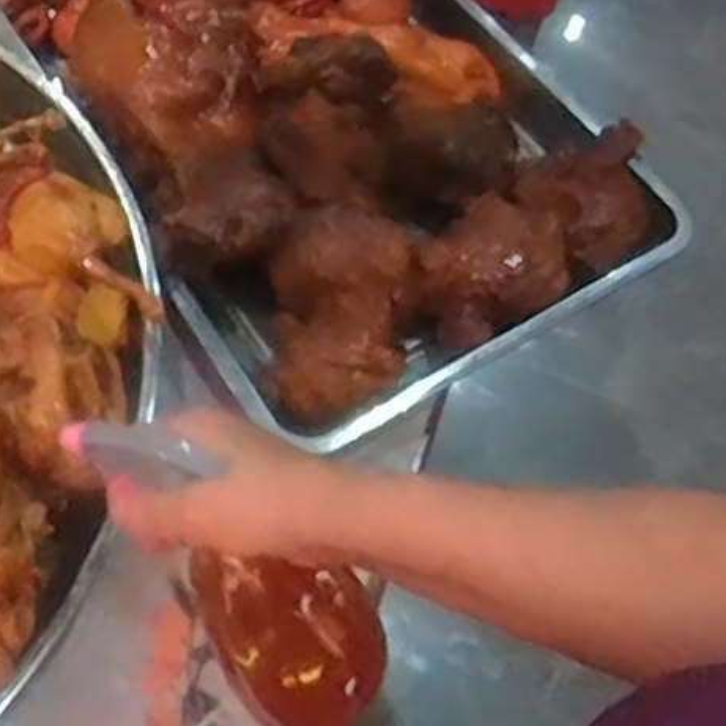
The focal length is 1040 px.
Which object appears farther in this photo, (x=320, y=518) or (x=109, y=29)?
(x=109, y=29)

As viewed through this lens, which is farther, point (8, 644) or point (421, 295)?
point (421, 295)

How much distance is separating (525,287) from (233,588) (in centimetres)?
35.0

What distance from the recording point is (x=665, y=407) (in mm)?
1736

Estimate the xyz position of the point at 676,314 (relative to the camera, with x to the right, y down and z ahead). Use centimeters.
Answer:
(51.7, -8.8, 181.5)

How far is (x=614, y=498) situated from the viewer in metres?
0.450

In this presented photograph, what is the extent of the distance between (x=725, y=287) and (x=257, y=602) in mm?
1534

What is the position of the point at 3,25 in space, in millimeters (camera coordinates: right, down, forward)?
(-312, -291, 849)

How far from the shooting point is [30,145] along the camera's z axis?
752 mm

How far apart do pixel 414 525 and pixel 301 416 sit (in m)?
0.264

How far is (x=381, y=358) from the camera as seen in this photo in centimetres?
71.6

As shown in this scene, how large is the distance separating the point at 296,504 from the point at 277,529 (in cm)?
1.4

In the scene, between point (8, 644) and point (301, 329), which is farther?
point (301, 329)

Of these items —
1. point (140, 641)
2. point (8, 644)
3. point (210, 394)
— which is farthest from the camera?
point (210, 394)

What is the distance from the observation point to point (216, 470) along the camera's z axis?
49.1 cm

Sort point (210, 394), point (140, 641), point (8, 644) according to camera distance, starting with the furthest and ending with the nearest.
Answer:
point (210, 394)
point (140, 641)
point (8, 644)

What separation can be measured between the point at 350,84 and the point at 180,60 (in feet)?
0.425

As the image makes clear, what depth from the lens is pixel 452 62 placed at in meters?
0.886

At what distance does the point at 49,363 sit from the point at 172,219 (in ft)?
0.509

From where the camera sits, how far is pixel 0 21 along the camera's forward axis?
2.783 ft

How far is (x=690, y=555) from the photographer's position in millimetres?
417

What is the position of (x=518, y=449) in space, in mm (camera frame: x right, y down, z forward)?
(218, 117, 1562)

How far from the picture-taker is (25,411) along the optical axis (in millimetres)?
591
